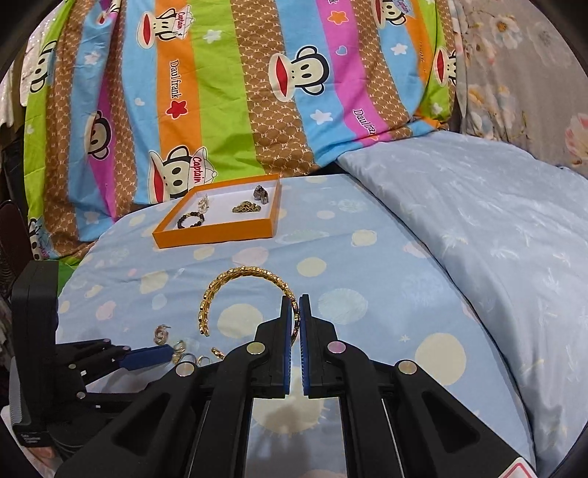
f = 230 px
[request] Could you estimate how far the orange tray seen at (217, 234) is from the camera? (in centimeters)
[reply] Roughly 32.7cm
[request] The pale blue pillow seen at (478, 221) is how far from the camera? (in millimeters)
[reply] Roughly 247mm
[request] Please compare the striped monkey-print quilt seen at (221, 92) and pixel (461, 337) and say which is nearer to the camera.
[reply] Pixel (461, 337)
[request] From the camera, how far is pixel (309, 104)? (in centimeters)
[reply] Roughly 58.3cm
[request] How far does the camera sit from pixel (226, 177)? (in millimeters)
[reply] Roughly 588mm
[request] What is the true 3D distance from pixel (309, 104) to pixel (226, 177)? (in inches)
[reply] Roughly 12.9in
